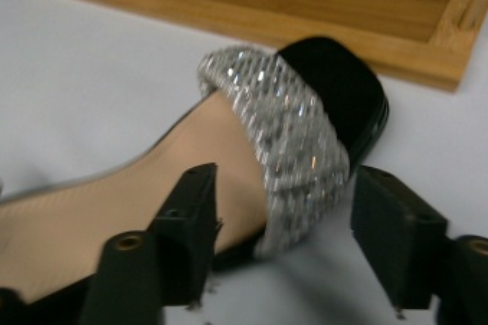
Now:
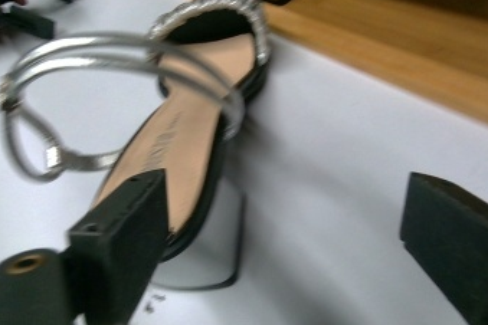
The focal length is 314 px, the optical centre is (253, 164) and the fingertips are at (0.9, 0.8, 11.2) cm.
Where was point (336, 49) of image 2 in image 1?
[194, 17]
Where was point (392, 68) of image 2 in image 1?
[246, 26]
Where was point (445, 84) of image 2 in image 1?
[294, 32]
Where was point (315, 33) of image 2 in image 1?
[174, 5]
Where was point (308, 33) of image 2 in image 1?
[167, 6]
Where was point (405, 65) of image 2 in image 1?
[258, 21]
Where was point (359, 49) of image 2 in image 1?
[215, 14]
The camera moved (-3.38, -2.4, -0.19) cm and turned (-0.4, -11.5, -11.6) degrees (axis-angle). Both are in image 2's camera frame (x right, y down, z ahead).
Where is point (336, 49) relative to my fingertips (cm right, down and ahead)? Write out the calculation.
Same point in image 1: (194, 17)
Lens distortion: small
Corrected for the turn = (194, 17) rotated by (0.4, 11.5, 11.6) degrees = (288, 13)
Shift in x = 288 - 336 = -48 px
Pixels from centre = 288 - 253 = 35 px
Depth = (focal length × move right - pixels from centre × move ahead) / shift = (314 × (-3.38) - 35 × (-0.19)) / (-48) = (-1061.32 - (-6.65)) / (-48) = -1054.67 / (-48) = 22.0 cm
Right of the camera = (x - centre x) × depth / focal length = (336 - 253) × 22.0 / 314 = 5.8 cm
Down from the camera = (y - centre y) × depth / focal length = (49 - 164) × 22.0 / 314 = -8.1 cm
From the fingertips = (right, down, depth) - fingertips = (5.8, -8.1, 22.0) - (0.9, 0.8, 11.2) = (4.9, -8.9, 10.8) cm
Would closing now pinch that exact spot? no
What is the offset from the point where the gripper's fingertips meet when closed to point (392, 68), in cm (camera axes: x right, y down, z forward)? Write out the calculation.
Same point in image 1: (246, 26)
Lens distortion: small
Corrected for the turn = (246, 26) rotated by (0.4, 11.5, 11.6) degrees = (338, 28)
Shift in x = 338 - 392 = -54 px
Pixels from centre = 338 - 253 = 85 px
Depth = (focal length × move right - pixels from centre × move ahead) / shift = (314 × (-3.38) - 85 × (-0.19)) / (-54) = (-1061.32 - (-16.15)) / (-54) = -1045.17 / (-54) = 19.4 cm
Right of the camera = (x - centre x) × depth / focal length = (392 - 253) × 19.4 / 314 = 8.6 cm
Down from the camera = (y - centre y) × depth / focal length = (68 - 164) × 19.4 / 314 = -5.9 cm
From the fingertips = (right, down, depth) - fingertips = (8.6, -5.9, 19.4) - (0.9, 0.8, 11.2) = (7.7, -6.7, 8.2) cm
Would closing now pinch that exact spot? no
